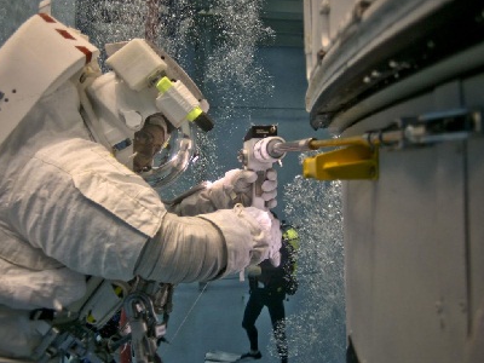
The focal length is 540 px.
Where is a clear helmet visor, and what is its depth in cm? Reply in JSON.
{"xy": [171, 157], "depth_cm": 142.9}
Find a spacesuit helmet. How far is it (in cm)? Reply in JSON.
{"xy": [145, 111], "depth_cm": 127.5}
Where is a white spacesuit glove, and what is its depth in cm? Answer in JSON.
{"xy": [228, 192], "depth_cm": 149.6}
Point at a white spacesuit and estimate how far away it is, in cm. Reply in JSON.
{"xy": [44, 263], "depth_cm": 109.3}
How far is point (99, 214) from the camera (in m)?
0.997
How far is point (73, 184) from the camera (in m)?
0.999
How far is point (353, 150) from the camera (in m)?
0.805
